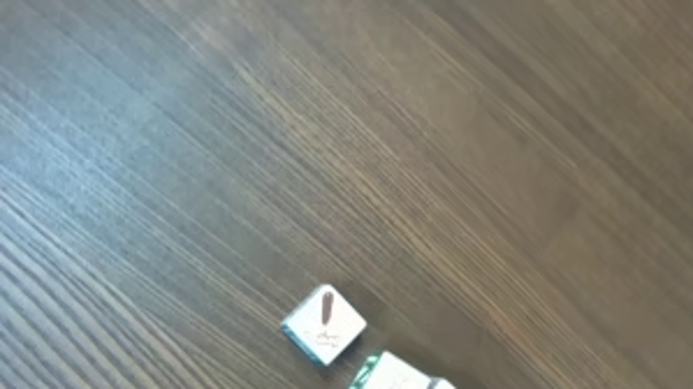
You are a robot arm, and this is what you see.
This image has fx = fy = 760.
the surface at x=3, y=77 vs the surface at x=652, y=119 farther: The surface at x=652, y=119
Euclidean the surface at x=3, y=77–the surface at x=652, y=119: 0.376m
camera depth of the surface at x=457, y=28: 0.462m
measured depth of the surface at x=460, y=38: 0.461m
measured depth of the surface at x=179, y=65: 0.422m
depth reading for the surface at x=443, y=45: 0.458m
